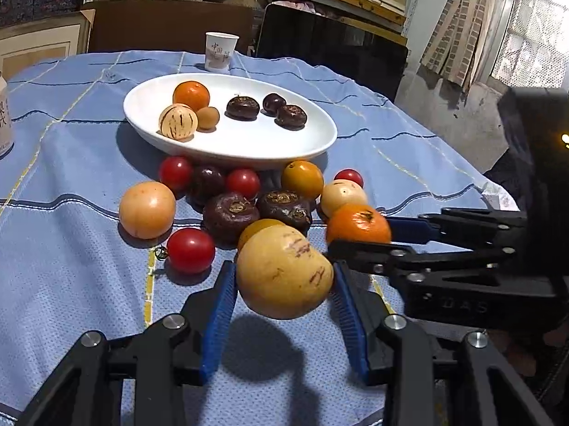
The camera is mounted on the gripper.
Not the length, the width: how wide is the pale yellow streaked melon?
40 millimetres

how far away is the pale yellow streaked melon from the camera in this shot
104 millimetres

